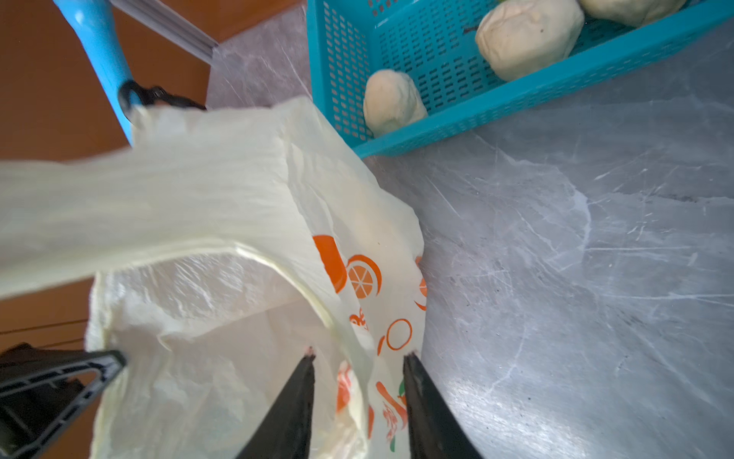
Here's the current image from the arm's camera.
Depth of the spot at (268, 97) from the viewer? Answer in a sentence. Looking through the camera, the spot at (268, 97) is about 512 mm away.
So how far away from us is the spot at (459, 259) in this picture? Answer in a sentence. From where the picture was taken, the spot at (459, 259) is about 296 mm away.
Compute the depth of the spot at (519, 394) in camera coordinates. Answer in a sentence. The camera is separated from the spot at (519, 394) by 255 mm.
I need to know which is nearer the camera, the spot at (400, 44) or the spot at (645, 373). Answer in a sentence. The nearer to the camera, of the spot at (400, 44) and the spot at (645, 373), is the spot at (645, 373).
